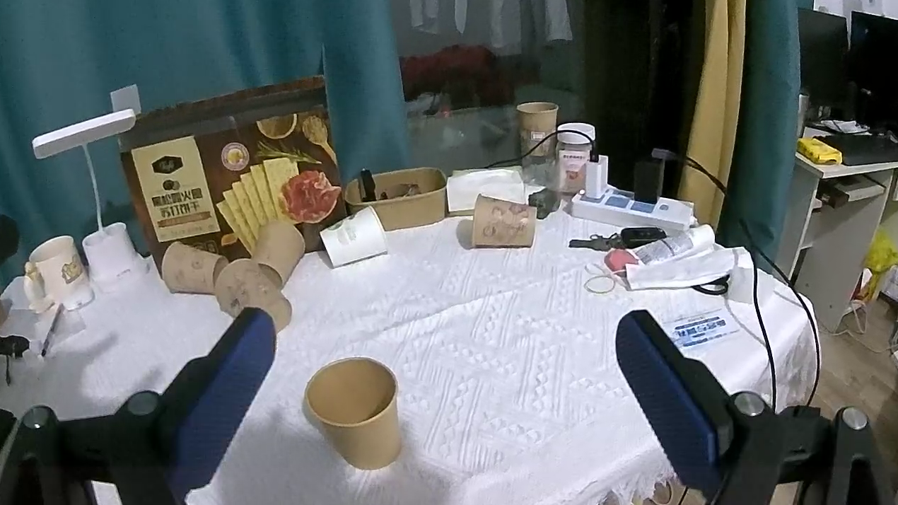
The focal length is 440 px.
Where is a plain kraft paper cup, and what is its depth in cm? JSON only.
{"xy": [351, 395], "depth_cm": 32.9}
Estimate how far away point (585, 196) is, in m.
0.68
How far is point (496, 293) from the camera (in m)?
0.52
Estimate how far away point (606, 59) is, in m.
1.21
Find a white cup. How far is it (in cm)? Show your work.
Location: (359, 236)
Edges: (326, 250), (382, 227)
Span in pixels = sqrt((382 - 326)**2 + (250 - 227)**2) = 61 px
Physical span ~ 8.6 cm
Depth = focal length * physical span / span in pixels = 440 * 8.6 / 61 = 62.0 cm
